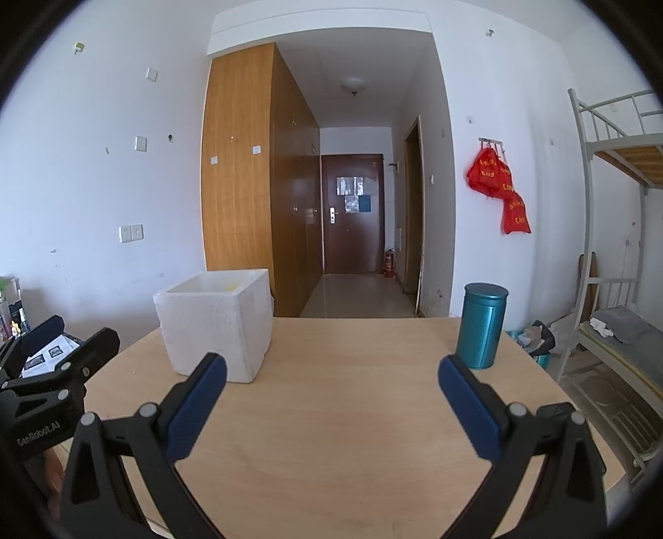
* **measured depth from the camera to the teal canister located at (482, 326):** 0.38 m
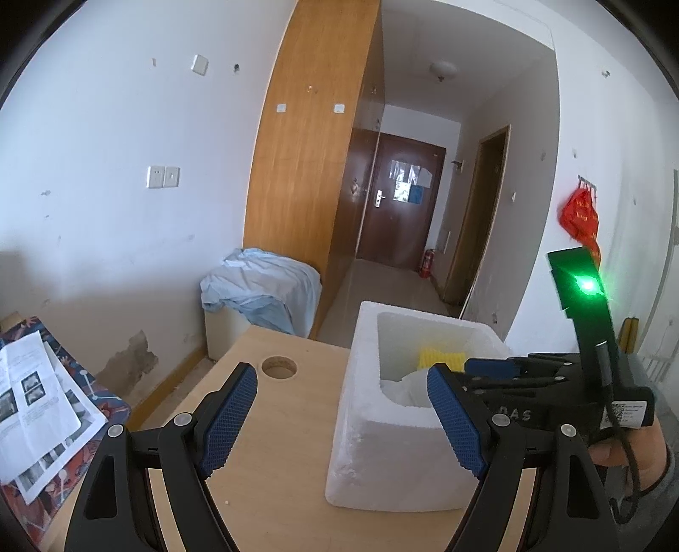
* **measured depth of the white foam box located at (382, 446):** 0.15 m
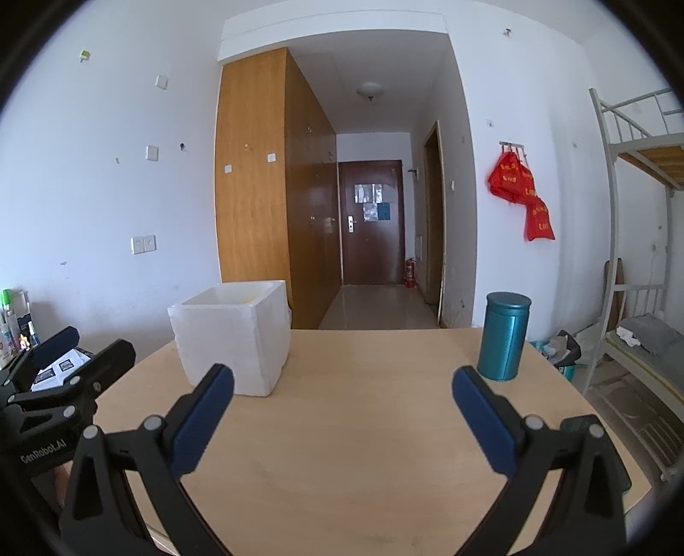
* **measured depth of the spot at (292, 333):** 0.66 m
